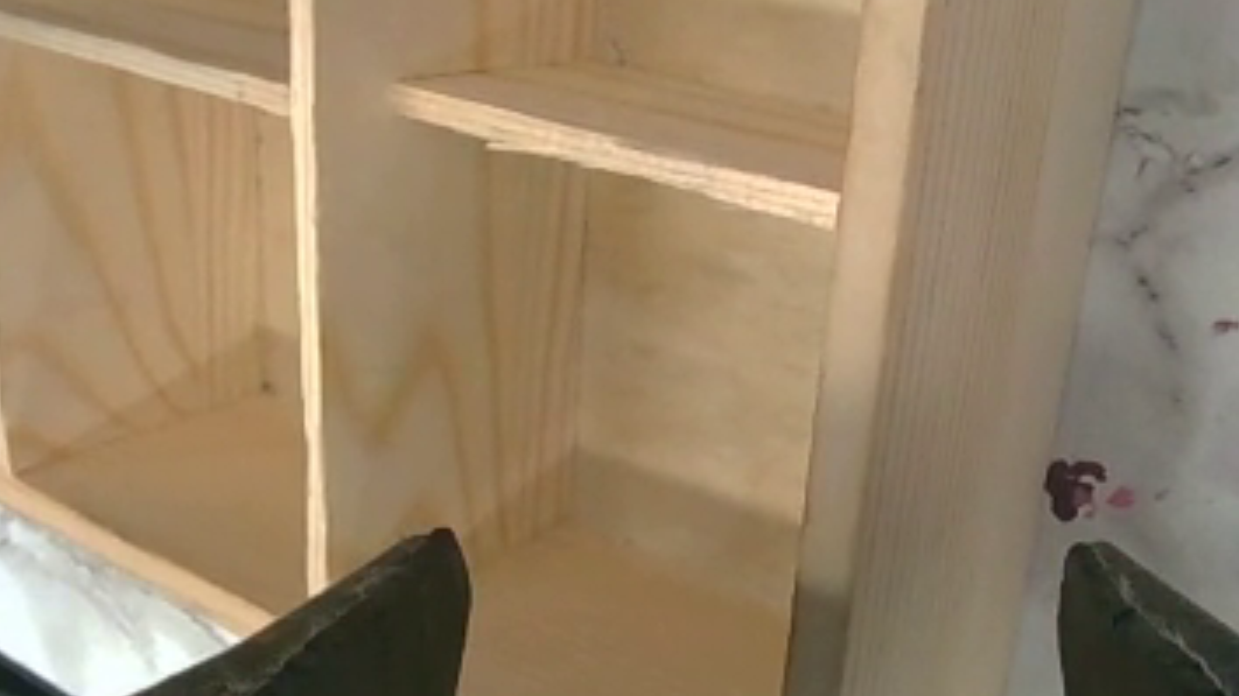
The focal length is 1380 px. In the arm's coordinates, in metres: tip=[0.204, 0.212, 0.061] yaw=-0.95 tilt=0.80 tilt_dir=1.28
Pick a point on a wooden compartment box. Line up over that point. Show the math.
Wooden compartment box: at (512, 71)
Spot straight below the gripper: (955, 458)
Error right in the image ≈ -0.050 m
Error up in the image ≈ 0.053 m
Image right, in the arm's axes = (cos(yaw), sin(yaw)) = (cos(-0.95), sin(-0.95)) = (0.582, -0.813)
Image up, in the arm's axes = (-sin(yaw), cos(yaw)) = (0.813, 0.582)
Move = error right × image right + error up × image up = -0.050 × (0.582, -0.813) + 0.053 × (0.813, 0.582) = (0.014, 0.071) m
New position = tip + move = (0.204, 0.212) + (0.014, 0.071) = (0.218, 0.283) m
Length of the move = √(0.014² + 0.071²) = 0.072 m
Lined up already (within 0.02 m)? 0.072 ≥ 0.02, so no
